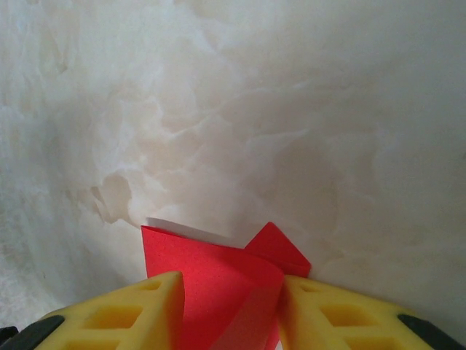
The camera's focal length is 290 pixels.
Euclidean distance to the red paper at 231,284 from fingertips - 1.0 cm.
